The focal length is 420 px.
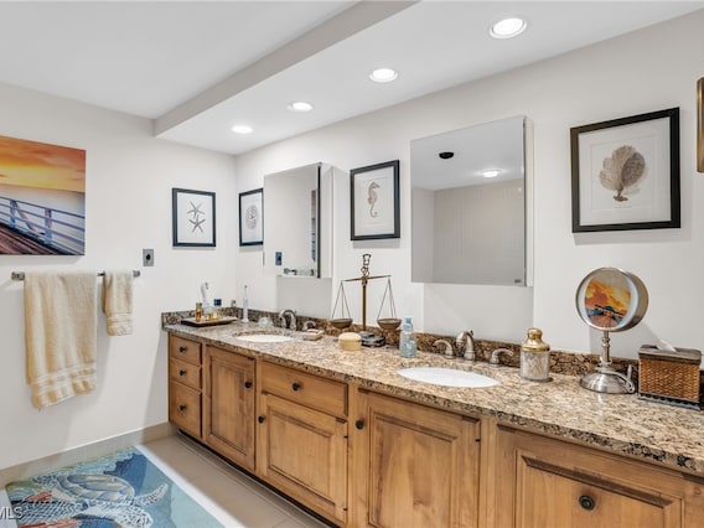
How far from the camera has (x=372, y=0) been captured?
1.64 metres

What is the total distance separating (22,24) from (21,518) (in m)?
2.37

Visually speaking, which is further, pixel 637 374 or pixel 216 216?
pixel 216 216

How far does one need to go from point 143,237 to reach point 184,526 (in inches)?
74.0

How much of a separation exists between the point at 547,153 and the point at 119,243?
267 centimetres

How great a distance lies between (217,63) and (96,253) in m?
1.50

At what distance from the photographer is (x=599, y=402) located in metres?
1.47

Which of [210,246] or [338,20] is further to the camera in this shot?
[210,246]

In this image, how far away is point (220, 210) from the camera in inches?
136

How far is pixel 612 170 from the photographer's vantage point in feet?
5.73

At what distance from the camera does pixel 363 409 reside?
1.78 metres

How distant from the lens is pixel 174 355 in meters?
3.02

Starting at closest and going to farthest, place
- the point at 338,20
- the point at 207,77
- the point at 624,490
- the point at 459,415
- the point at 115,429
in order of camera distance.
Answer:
the point at 624,490 < the point at 459,415 < the point at 338,20 < the point at 207,77 < the point at 115,429

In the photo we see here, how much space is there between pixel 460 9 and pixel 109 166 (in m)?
2.42

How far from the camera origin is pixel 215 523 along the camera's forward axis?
2060mm

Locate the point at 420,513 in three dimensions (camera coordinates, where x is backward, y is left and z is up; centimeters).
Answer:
(-159, -26, -94)

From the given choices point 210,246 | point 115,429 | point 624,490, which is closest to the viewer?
point 624,490

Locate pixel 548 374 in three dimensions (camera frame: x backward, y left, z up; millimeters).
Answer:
(-1736, -796, -451)

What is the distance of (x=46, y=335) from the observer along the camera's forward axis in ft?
7.97

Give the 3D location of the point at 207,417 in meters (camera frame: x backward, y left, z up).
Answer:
(-2.68, 0.94, -0.99)

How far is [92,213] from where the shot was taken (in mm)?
2694

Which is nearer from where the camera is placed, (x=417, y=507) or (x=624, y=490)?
(x=624, y=490)

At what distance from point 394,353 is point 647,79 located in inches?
63.5
